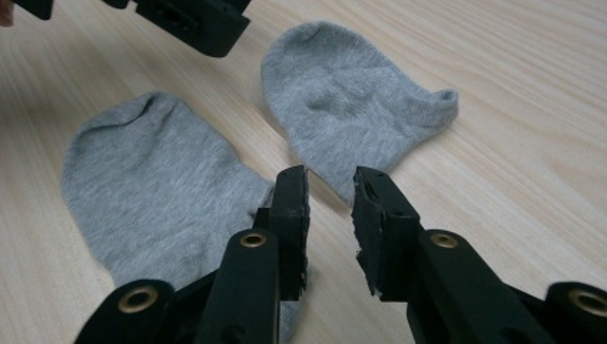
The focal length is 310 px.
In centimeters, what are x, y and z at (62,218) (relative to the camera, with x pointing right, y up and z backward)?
(-11.9, -2.3, -15.3)

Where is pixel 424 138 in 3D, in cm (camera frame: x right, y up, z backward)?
(6.1, 1.7, -15.7)

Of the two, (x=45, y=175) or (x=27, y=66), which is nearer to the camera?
(x=45, y=175)

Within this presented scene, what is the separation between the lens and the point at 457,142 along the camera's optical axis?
0.16 m

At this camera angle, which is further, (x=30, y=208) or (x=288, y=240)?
(x=30, y=208)

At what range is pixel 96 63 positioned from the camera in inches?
8.02

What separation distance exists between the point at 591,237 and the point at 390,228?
13.1cm

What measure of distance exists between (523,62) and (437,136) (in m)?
0.08

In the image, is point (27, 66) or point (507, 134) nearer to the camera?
point (507, 134)

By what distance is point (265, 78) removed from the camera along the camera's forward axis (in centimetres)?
17.1

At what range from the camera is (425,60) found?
0.631 ft

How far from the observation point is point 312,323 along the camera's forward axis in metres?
0.13

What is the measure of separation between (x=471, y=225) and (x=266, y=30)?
17.3cm

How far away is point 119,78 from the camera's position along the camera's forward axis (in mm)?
197

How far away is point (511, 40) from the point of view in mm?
198

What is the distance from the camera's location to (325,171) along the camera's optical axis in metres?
0.14

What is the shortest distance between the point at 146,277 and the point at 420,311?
0.386 ft
